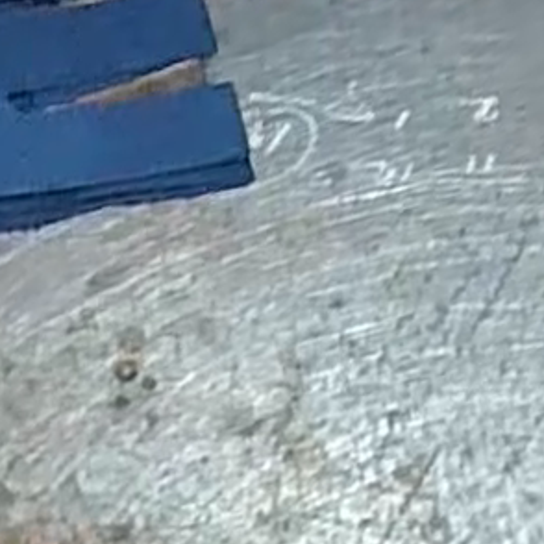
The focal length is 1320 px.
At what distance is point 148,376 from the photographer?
0.439 metres

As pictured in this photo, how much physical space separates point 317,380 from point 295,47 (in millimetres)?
133

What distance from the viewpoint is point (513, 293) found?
0.457 m

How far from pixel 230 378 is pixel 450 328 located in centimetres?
7.6

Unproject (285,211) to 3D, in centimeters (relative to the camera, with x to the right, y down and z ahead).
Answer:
(0.5, -2.1, 46.9)

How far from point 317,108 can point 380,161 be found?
0.031 metres

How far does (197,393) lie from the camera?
0.437 m

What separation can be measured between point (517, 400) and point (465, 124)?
107mm

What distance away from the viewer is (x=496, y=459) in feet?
1.408

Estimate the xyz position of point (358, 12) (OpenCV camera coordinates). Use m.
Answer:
(0.033, -0.099, 0.505)

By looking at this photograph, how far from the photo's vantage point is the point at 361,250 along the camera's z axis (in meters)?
0.463

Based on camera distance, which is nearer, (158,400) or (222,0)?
(158,400)

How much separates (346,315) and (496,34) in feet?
0.425

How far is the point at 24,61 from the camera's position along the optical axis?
0.486m

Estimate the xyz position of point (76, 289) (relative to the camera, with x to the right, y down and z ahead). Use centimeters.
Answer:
(-6.8, 0.6, 45.2)

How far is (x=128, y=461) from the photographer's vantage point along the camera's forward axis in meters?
0.426

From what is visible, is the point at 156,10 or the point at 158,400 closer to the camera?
the point at 158,400

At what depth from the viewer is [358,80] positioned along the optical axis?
491 mm

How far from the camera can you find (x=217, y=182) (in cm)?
47.1

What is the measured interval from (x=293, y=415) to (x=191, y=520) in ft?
0.159

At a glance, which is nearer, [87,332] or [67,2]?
[87,332]
